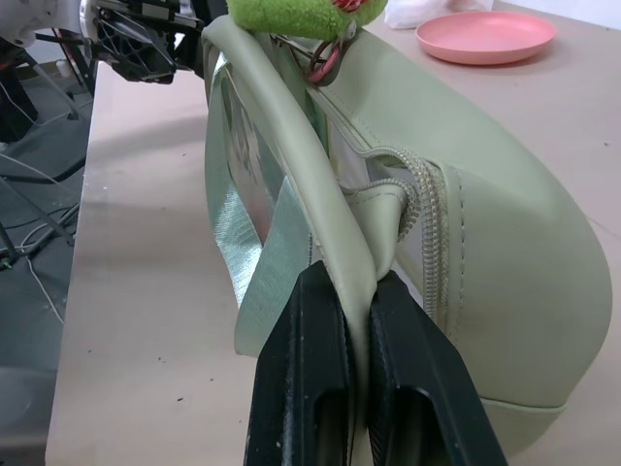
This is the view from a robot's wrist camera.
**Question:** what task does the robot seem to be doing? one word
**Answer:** Bag-handling

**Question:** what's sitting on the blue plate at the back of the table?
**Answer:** The plate is pink, not blue, and it looks empty.

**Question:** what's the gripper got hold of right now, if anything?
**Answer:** It's pinching the pale green edge or strap of a bag.

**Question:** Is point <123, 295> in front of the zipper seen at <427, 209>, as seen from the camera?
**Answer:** Nope.

